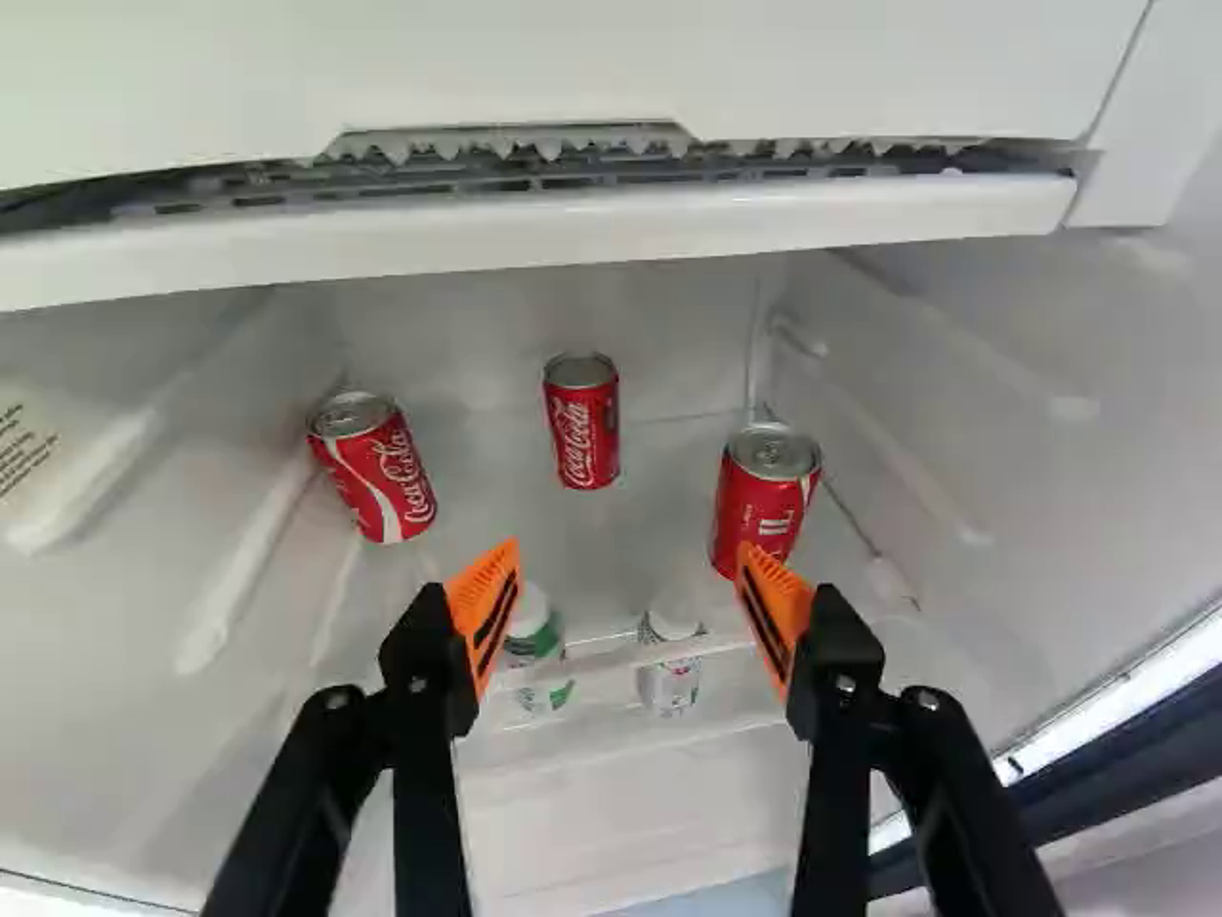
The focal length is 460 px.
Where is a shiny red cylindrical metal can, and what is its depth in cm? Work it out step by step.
Position in the image: (583, 419)
Edge pixels: (581, 354), (581, 490)
Size in pixels = 490 - 354 = 136 px
Real size ~ 11.0 cm
Depth = focal length * real size / size in pixels = 460 * 11.0 / 136 = 37.2 cm
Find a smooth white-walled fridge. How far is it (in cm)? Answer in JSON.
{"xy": [993, 342], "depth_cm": 22.6}
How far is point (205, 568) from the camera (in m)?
0.217
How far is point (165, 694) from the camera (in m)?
0.185
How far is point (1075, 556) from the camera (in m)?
0.203
